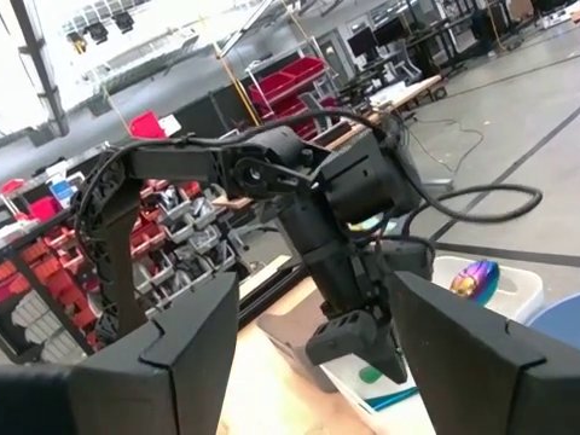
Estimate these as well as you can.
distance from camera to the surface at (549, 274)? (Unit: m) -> 1.672 meters
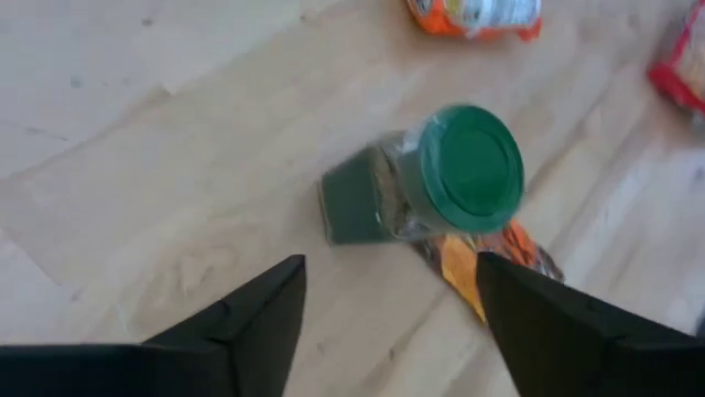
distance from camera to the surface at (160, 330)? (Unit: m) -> 0.168 meters
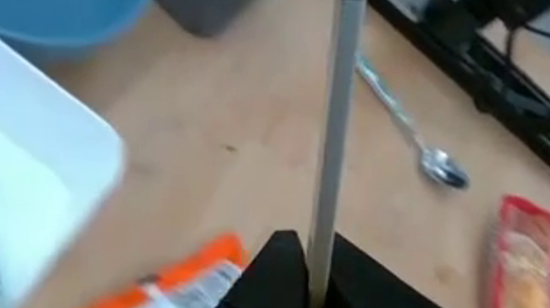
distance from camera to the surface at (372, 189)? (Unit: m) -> 0.497 meters
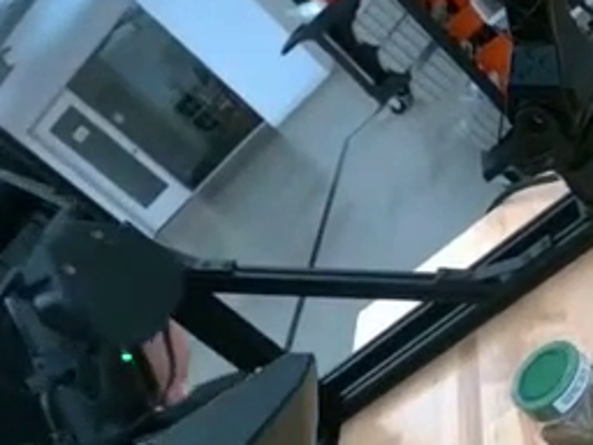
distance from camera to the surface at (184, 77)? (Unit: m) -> 5.168 meters
